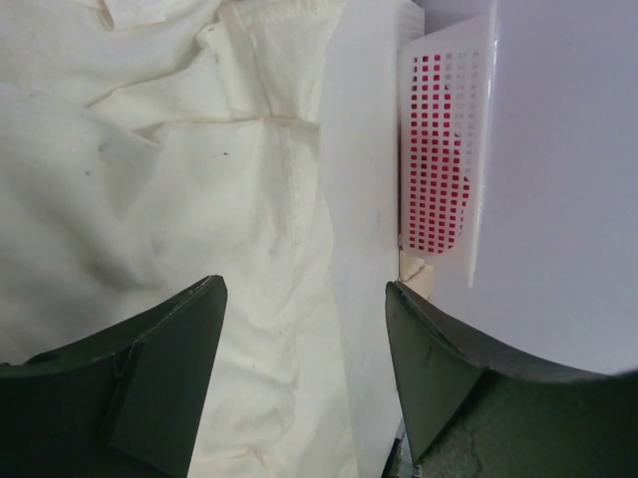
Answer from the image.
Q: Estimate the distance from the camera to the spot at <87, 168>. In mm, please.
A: Approximately 128 mm.
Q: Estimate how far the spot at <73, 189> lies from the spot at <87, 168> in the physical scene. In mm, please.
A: Somewhere around 9 mm.
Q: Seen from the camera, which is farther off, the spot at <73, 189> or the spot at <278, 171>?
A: The more distant is the spot at <278, 171>.
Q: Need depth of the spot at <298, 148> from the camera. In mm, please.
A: Somewhere near 260 mm.
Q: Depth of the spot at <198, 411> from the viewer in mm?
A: Close to 121 mm.
